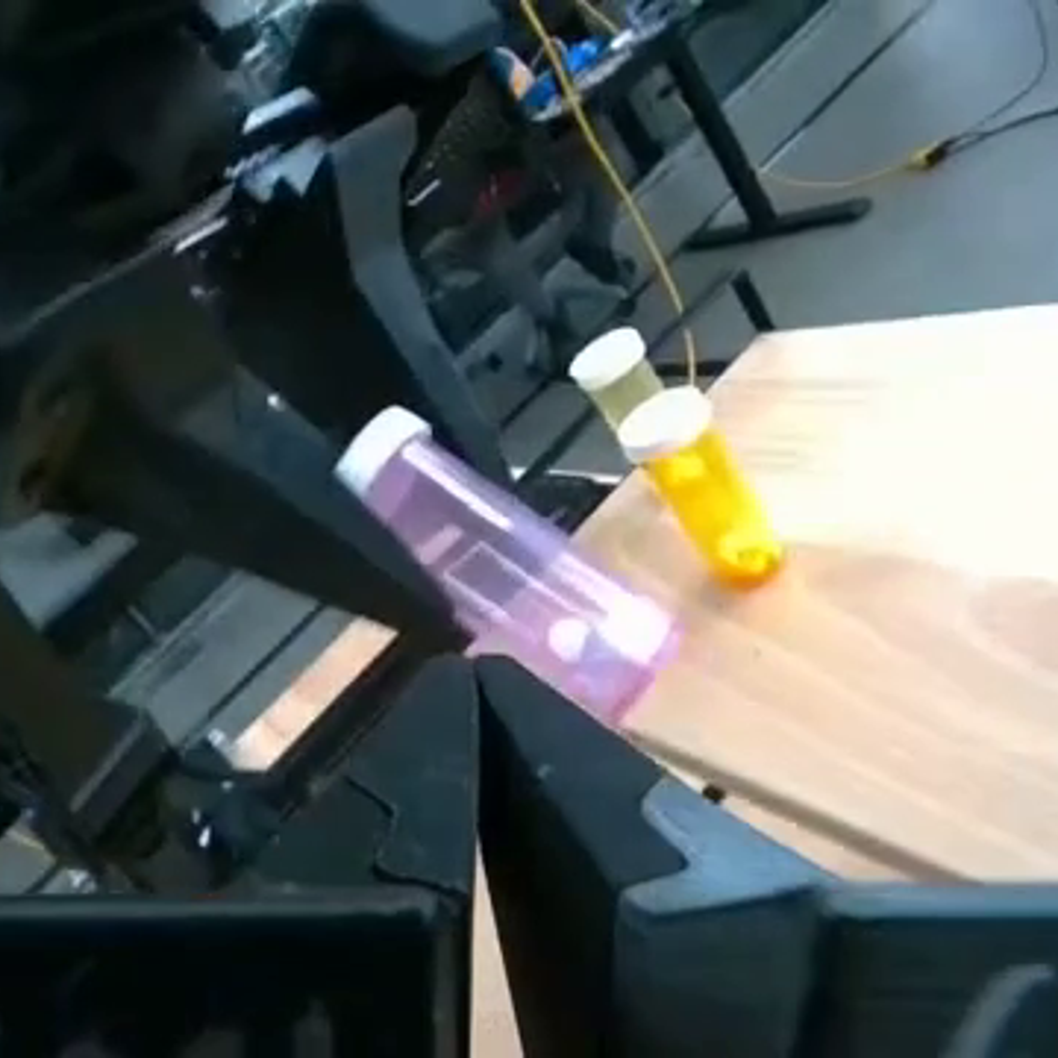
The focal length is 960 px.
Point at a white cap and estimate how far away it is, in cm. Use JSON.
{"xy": [395, 427], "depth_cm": 17.7}
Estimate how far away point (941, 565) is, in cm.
25.3
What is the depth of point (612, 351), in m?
0.34
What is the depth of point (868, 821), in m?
0.21
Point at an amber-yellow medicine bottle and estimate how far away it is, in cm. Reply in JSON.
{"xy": [671, 442], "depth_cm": 27.9}
